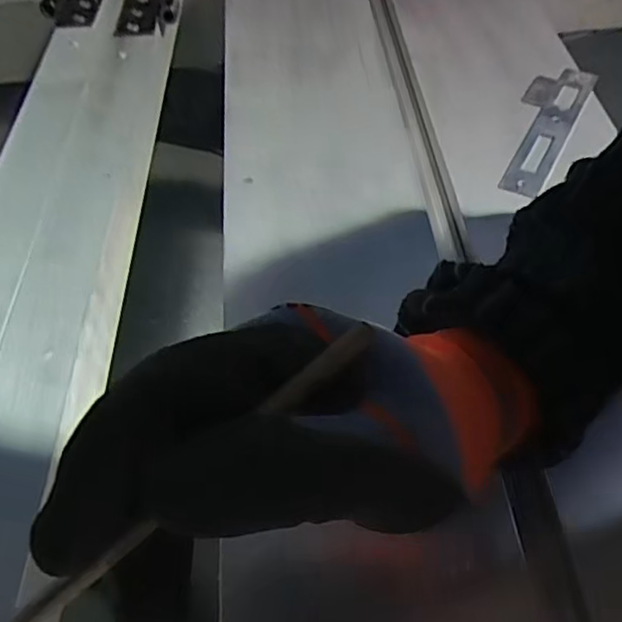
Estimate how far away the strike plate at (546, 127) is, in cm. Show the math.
Edges: (572, 68), (510, 192)
Physical span ≈ 11.6 cm
Apparent span = √((572 − 510)² + (192 − 68)²) = 139 px
Focal length ≈ 630 px
Depth = focal length × physical span ÷ apparent span = 630 × 11.6 ÷ 139 = 52.6 cm
